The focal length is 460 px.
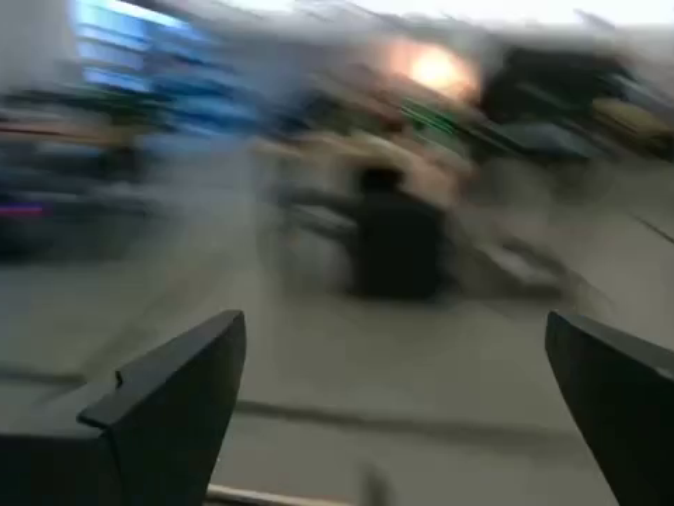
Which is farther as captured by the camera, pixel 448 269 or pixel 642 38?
pixel 642 38

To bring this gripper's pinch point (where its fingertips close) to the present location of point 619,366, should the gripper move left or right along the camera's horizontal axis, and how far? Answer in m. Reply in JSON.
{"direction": "right", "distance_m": 0.034}

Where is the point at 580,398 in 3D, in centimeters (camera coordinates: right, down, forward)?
(5.1, 3.0, 9.2)

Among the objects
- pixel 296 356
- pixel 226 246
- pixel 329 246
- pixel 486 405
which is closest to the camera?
pixel 486 405

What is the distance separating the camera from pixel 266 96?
3644mm

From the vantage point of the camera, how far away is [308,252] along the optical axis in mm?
2793

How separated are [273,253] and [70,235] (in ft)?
4.51

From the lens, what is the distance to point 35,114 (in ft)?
9.48

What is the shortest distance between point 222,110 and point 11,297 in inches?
78.74

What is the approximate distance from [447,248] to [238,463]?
1.38 meters

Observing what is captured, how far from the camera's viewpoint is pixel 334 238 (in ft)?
8.51

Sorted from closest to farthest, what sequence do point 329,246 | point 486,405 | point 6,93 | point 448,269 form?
point 486,405
point 448,269
point 329,246
point 6,93

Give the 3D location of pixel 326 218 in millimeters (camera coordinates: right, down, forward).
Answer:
(-53, -182, 2435)

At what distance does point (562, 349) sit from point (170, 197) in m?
3.74

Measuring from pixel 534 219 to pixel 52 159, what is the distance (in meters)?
3.14

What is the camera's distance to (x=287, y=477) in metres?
1.44

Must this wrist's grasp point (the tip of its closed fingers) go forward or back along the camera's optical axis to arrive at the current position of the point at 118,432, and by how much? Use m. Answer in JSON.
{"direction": "back", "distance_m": 0.047}

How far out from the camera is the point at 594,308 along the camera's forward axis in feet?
7.61

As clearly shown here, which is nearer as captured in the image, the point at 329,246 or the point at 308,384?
the point at 308,384

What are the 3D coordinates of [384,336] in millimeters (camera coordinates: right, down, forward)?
(219, 384, 2108)

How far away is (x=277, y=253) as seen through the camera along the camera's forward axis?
2857 mm

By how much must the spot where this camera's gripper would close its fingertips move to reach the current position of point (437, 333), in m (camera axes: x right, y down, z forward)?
(0.453, 0.359, 2.015)

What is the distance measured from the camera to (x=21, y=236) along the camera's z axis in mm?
2915

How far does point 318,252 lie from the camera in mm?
2786

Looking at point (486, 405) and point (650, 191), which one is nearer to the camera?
point (486, 405)

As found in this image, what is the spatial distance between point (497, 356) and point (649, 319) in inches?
35.24

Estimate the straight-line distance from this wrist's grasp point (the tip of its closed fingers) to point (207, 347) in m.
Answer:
0.05
